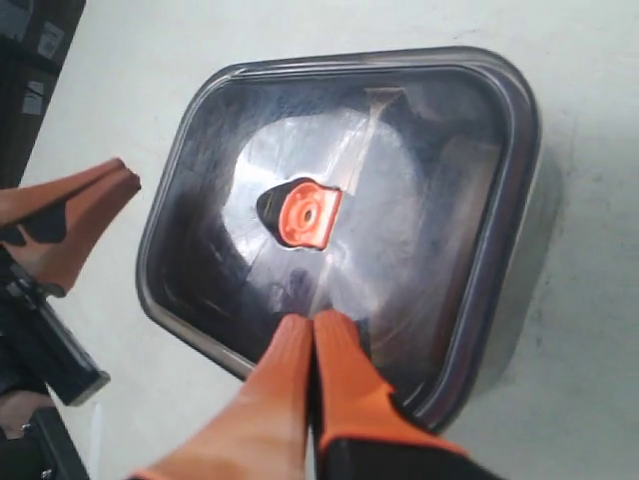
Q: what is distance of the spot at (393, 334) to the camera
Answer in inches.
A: Maybe 7.3 in.
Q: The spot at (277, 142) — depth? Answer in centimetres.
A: Maybe 25.5 cm.
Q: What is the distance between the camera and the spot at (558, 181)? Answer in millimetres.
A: It's roughly 220 mm from the lens.
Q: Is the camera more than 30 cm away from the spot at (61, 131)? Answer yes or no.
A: yes
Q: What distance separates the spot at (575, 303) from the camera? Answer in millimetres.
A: The depth is 204 mm.
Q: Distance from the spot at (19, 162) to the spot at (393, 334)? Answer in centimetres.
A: approx 176.6 cm
